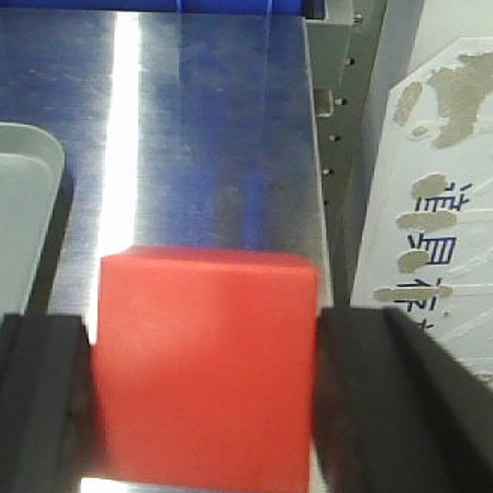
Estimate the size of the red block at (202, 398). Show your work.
Actual size ≈ 3.4 cm
Edges: (198, 487), (209, 250)
Size in the image = √((209 - 198)² + (487 - 250)²) = 237 px
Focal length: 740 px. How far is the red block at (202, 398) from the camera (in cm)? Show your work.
Distance = focal length × actual size / size in the image = 740 × 3.4 / 237 = 10.6 cm
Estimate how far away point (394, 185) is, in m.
0.909
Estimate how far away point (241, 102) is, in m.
0.467
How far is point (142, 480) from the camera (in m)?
0.109
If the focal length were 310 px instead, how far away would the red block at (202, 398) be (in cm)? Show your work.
Distance = focal length × actual size / size in the image = 310 × 3.4 / 237 = 4.4 cm
